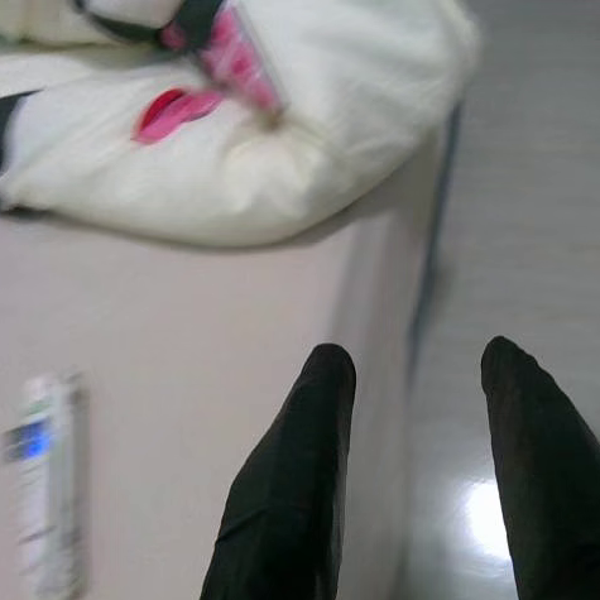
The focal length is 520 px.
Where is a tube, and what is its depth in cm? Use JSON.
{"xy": [47, 486], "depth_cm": 32.5}
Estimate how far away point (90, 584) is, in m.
0.299
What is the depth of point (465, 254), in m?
0.869
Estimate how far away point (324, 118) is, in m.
0.342
